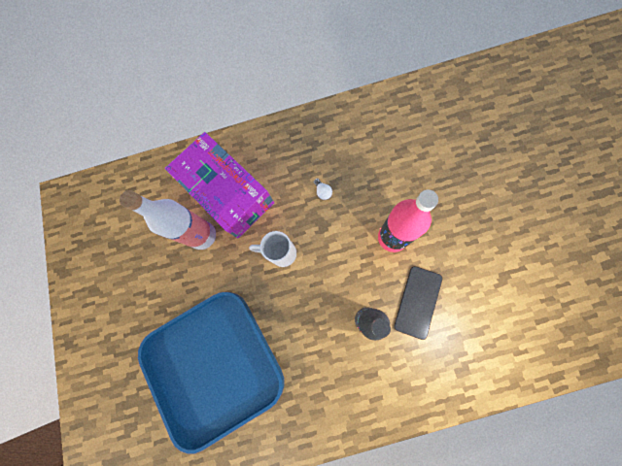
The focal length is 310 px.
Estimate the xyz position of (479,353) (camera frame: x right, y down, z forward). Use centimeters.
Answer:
(38.3, 27.5, 71.1)

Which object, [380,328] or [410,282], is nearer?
[380,328]

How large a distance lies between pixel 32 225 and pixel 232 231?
6.215 ft

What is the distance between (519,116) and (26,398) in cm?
255.2

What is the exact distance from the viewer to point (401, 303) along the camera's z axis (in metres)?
0.739

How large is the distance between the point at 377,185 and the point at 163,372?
2.297 ft

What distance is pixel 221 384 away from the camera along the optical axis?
0.735m

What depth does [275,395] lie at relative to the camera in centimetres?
72.1

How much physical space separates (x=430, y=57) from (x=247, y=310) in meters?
1.965

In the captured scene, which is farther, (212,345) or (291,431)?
(212,345)

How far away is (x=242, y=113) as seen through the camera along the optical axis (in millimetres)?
1960

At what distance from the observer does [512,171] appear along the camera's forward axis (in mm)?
795

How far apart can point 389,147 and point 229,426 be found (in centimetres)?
78.8

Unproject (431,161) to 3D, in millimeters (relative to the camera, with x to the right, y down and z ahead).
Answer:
(316, -186, 817)

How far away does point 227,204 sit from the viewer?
2.397ft

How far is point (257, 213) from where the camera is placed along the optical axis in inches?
30.81

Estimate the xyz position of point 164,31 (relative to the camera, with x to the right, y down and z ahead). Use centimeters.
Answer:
(-100.0, -137.9, 213.9)

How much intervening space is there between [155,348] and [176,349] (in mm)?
54

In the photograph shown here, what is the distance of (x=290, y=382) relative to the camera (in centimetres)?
72.8

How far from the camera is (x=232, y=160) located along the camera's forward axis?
754 mm
